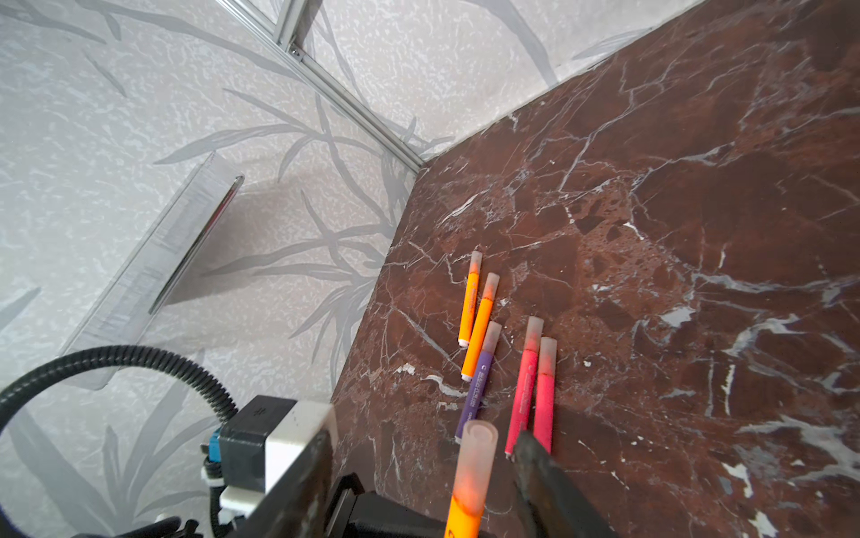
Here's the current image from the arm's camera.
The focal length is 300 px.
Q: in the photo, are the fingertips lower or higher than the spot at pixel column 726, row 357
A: Lower
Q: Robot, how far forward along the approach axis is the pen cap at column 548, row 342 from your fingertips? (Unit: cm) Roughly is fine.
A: 18 cm
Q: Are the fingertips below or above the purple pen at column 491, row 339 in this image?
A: Below
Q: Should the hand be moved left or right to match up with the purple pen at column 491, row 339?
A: Right
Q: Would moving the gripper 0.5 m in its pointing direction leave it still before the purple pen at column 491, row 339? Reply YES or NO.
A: NO
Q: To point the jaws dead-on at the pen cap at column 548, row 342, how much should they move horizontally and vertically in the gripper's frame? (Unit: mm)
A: 133 mm right and 109 mm down
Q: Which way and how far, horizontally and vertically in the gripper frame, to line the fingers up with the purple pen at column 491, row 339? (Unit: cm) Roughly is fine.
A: 9 cm right and 14 cm down
